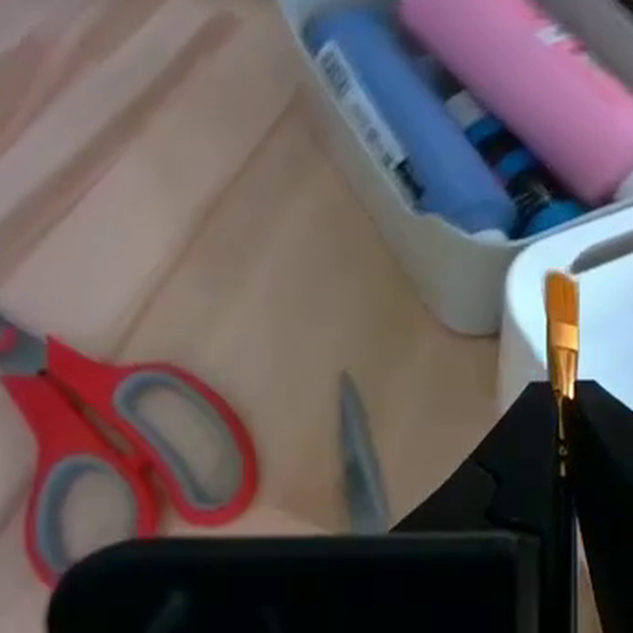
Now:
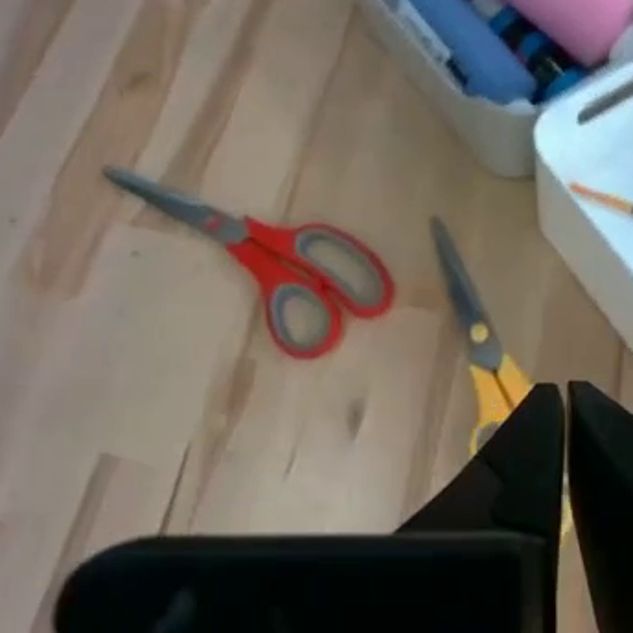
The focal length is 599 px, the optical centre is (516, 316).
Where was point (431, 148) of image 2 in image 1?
[361, 276]
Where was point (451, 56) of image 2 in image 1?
[405, 158]
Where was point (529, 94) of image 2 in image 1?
[505, 224]
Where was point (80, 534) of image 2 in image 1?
out of view
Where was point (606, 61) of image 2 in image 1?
[613, 198]
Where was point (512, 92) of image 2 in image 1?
[483, 217]
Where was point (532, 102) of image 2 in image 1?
[509, 235]
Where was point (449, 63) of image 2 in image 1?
[401, 167]
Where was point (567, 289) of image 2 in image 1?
hidden
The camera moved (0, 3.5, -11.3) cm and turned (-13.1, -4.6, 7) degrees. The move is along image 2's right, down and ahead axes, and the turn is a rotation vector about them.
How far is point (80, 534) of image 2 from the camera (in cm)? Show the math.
Same point in image 1: out of view, so can't triangulate
Estimated depth ≈ 30.2 cm
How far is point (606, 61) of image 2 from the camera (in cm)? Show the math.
Same point in image 1: (613, 198)
Lens distortion: small
With the camera's turn undone = (613, 198) rotated by (13.1, 4.6, -7) degrees = (647, 28)
Disparity in x = 647 − 606 = 41 px
Pixels from centre = 647 − 516 = 131 px
Depth = (focal length × move right − pixels from centre × move ahead) / disparity = (599 × 0 − 131 × (-11.3)) / 41 = (0 − (-1480.3)) / 41 = 1480.3 / 41 = 36.1 cm
